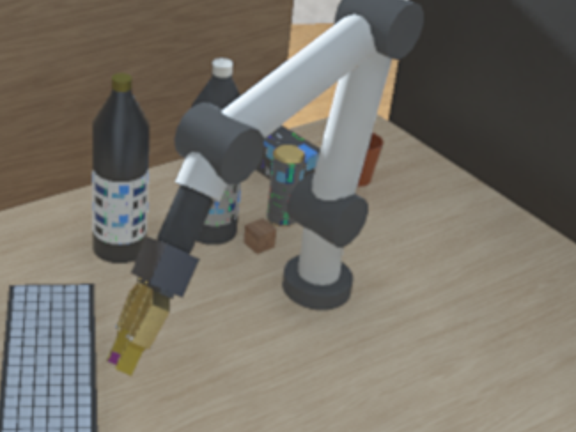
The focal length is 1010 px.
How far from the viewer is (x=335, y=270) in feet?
5.094

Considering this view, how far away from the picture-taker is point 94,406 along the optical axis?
1.328 m

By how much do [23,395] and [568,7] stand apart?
3.548ft

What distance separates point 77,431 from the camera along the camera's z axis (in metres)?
1.290

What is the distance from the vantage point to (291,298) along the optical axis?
1565 millimetres

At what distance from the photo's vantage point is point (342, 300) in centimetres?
156.4

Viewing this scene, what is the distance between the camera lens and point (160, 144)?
2.194m

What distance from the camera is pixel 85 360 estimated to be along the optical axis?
4.561 ft

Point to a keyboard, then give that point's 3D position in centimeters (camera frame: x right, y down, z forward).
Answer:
(48, 385), at (-32.0, 22.8, 134.8)

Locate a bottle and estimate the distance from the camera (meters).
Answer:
(119,174), 1.500 meters

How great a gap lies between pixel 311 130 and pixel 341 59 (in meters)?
0.666

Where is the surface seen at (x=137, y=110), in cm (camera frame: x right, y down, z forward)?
(-22.1, -15.5, 147.5)

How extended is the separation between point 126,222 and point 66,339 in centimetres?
22.2

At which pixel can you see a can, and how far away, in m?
[284, 181], 1.671 m

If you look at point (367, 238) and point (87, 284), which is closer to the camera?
point (87, 284)

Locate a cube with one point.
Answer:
(259,236)

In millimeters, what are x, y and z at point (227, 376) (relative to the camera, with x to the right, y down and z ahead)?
(-85, 221, 1424)

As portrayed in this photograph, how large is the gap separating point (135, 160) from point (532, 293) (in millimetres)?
649

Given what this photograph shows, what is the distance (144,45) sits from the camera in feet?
6.647
